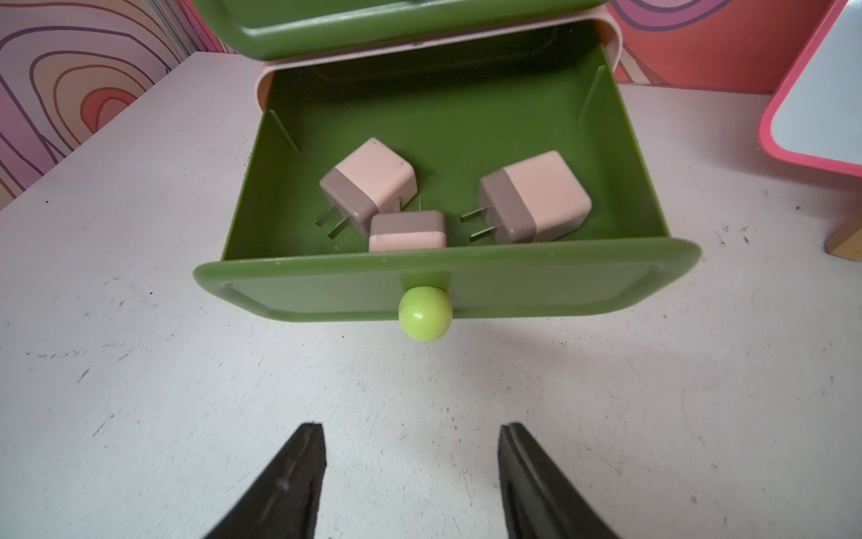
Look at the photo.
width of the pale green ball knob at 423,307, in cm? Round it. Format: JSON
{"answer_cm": 2}
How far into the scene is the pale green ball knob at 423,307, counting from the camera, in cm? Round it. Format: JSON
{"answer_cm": 12}
